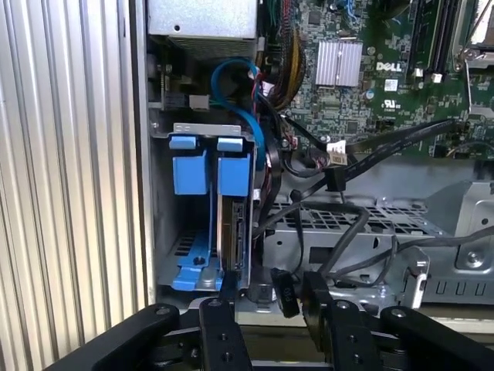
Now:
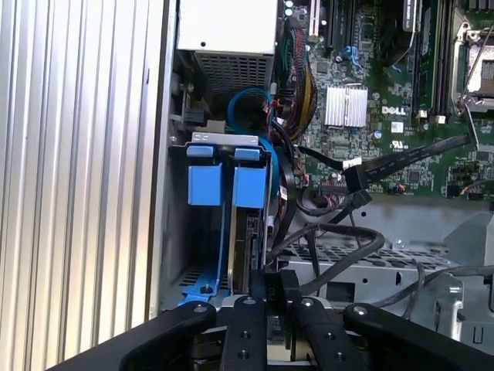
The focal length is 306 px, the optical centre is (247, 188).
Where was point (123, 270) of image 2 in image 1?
[122, 229]
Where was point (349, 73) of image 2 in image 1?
[344, 24]
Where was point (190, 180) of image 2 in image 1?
[175, 171]
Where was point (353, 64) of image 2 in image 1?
[349, 15]
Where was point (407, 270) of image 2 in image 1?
[385, 235]
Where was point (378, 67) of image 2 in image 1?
[376, 17]
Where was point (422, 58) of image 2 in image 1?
[425, 6]
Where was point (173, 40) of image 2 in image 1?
[143, 24]
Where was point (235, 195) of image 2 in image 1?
[219, 185]
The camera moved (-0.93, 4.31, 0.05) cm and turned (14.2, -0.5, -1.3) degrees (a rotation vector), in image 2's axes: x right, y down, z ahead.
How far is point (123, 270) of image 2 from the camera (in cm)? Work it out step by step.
Match in image 1: (122, 229)
Lens distortion: small
Corrected for the turn = (122, 229) rotated by (-14.2, 0.5, 1.3) degrees = (115, 307)
Disparity in y = 307 - 270 = 37 px
Pixels from centre = 307 - 188 = 119 px
Depth = (focal length · move down - pixels from centre · move ahead) / disparity = (306 · 4.31 - 119 · 0.05) / 37 = (1318.86 - 5.95) / 37 = 1312.91 / 37 = 35.5 cm
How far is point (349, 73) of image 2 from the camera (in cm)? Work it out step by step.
Match in image 1: (344, 24)
Lens distortion: small
Corrected for the turn = (344, 24) rotated by (-14.2, 0.5, 1.3) degrees = (341, 113)
Disparity in y = 113 - 73 = 40 px
Pixels from centre = 113 - 188 = -75 px
Depth = (focal length · move down - pixels from centre · move ahead) / disparity = (306 · 4.31 - (-75) · 0.05) / 40 = (1318.86 - (-3.75)) / 40 = 1322.61 / 40 = 33.1 cm
